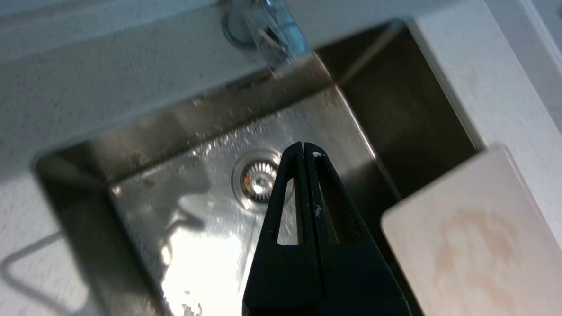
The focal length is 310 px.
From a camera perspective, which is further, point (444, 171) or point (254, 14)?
point (444, 171)

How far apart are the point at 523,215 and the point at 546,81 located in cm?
21.2

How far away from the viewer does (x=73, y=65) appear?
1.046ft

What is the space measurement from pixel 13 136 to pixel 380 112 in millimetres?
514

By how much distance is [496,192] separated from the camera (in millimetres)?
456

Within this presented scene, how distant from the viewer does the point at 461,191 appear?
436 mm

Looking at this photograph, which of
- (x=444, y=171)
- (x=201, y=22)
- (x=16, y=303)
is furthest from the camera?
(x=444, y=171)

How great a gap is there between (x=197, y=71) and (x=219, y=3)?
95 millimetres

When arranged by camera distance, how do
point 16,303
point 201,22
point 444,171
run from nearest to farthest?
point 16,303
point 201,22
point 444,171

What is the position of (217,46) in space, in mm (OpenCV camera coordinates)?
(-76, -135, 374)

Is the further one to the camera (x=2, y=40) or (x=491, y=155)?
(x=491, y=155)

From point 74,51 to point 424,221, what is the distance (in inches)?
18.11

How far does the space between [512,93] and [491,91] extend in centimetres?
4.6

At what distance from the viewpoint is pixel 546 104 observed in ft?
1.60

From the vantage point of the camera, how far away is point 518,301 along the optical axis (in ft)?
1.41

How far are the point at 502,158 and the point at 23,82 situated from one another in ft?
2.05

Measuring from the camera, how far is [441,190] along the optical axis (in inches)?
16.73

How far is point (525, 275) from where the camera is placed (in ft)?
1.45

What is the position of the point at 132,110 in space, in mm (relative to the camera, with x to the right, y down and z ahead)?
(-160, -51, 332)

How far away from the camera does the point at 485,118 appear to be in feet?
1.59

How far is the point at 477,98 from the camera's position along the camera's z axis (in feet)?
1.60

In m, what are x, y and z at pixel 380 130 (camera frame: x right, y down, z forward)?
(0.186, -0.050, 0.575)

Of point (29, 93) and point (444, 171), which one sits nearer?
point (29, 93)
